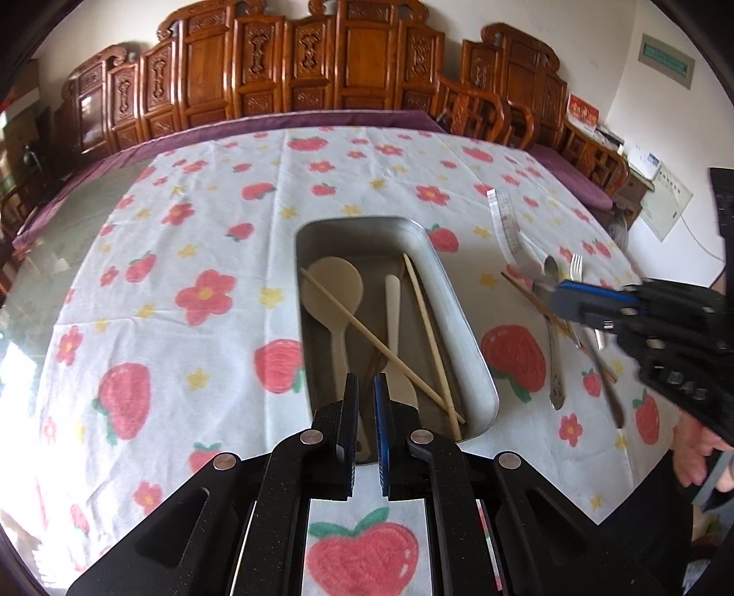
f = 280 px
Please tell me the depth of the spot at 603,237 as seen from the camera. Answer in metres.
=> 0.436
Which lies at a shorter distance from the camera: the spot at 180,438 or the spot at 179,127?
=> spot at 180,438
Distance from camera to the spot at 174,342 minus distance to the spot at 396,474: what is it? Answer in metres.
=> 0.154
